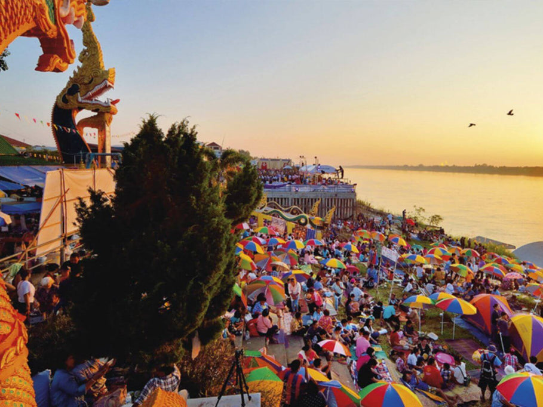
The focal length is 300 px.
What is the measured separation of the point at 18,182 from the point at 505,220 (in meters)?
71.4

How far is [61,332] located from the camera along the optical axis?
5.75 meters

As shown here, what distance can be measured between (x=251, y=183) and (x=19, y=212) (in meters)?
7.87

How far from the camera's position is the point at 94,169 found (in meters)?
10.1

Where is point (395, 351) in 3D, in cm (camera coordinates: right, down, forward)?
(350, 418, 865)

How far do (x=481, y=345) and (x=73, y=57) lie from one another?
12.7 m

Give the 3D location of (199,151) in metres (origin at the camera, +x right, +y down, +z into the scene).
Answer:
(-1.25, -0.89, 5.22)

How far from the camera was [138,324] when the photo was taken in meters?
4.12

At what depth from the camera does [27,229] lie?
38.3 ft

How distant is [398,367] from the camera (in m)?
7.89

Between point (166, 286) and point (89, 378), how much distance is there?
1.74 meters

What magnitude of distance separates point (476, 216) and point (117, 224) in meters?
71.2

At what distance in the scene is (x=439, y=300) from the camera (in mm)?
9377

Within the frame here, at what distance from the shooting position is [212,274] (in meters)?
4.51

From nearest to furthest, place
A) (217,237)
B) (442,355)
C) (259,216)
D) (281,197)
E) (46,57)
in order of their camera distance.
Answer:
(46,57), (217,237), (442,355), (259,216), (281,197)

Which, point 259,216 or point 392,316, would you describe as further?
point 259,216

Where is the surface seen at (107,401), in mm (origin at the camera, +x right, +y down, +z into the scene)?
(-2203, 2657, 4053)

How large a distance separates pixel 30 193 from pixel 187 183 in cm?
1245

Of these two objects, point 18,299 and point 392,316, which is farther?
point 392,316

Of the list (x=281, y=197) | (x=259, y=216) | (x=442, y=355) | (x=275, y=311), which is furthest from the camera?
(x=281, y=197)

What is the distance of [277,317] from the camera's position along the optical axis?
30.1 feet

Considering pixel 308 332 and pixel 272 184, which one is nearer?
pixel 308 332

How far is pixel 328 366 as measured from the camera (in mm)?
6429
